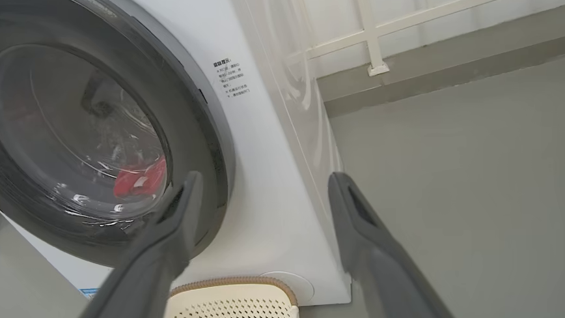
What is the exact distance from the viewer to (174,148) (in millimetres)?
404

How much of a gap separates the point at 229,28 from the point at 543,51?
1.185 meters

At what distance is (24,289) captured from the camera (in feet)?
3.364

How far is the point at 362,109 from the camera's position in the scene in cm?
126.9

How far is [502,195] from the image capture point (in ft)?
2.386

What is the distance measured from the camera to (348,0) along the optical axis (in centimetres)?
126.6

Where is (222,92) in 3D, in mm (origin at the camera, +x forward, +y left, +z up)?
(385, 74, 81)

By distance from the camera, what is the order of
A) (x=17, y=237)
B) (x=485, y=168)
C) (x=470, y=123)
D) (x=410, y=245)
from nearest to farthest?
1. (x=410, y=245)
2. (x=485, y=168)
3. (x=470, y=123)
4. (x=17, y=237)

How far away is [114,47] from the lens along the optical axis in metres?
0.321

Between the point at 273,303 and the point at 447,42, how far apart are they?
1.256 m

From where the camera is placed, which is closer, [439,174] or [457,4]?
[439,174]

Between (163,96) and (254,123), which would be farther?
(254,123)

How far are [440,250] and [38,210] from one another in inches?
30.21

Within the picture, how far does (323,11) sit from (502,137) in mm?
803

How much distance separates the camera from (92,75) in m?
0.463

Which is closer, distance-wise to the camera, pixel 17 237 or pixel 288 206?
pixel 288 206

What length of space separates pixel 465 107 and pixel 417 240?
563 millimetres

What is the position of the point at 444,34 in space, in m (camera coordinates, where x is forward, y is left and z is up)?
(1.349, -0.664, 0.512)

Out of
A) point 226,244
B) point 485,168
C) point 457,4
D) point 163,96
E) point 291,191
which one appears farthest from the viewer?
point 457,4

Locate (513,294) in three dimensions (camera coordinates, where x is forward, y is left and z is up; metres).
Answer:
(0.550, -0.382, -0.225)

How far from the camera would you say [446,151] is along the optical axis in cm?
90.6

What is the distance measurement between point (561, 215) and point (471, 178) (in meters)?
0.188

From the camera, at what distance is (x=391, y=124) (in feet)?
3.659
